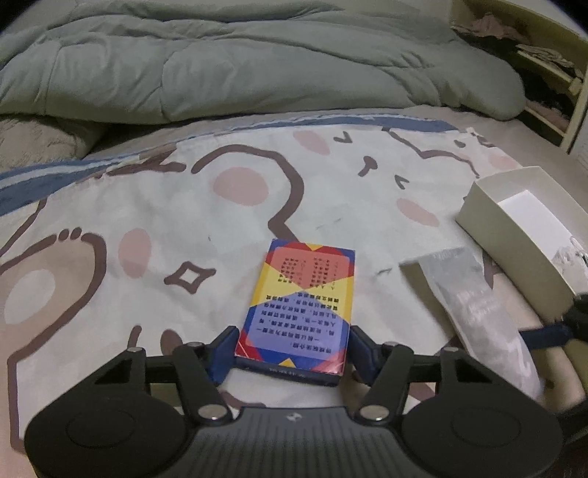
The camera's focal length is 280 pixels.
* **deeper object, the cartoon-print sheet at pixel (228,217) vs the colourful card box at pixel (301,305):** the cartoon-print sheet
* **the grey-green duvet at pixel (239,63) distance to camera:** 14.4 inches
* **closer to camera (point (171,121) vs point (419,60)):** point (171,121)
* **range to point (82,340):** 5.5 inches
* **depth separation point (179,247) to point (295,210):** 1.2 inches
